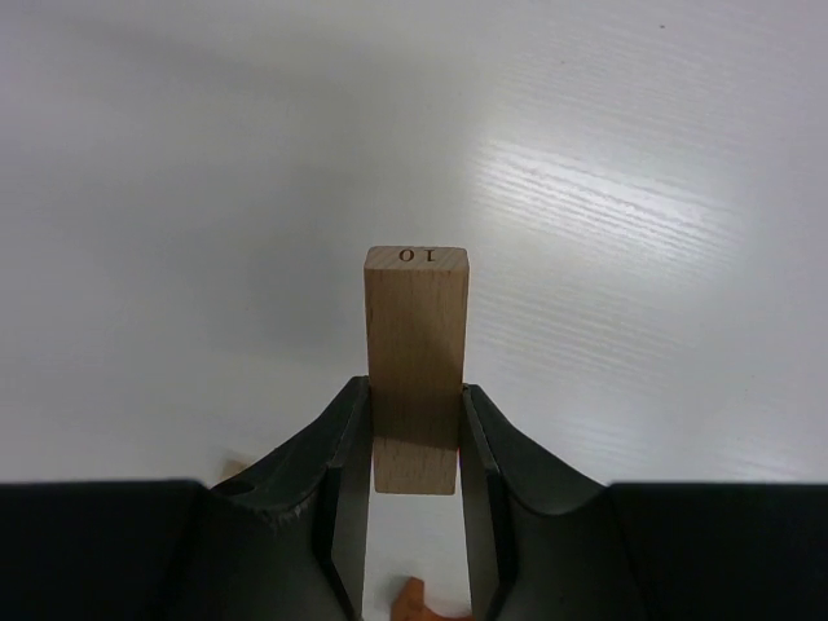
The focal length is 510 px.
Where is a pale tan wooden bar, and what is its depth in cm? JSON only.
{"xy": [415, 349], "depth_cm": 12.3}
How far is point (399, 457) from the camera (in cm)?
14.1
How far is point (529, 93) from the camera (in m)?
0.224
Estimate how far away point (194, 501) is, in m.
0.036
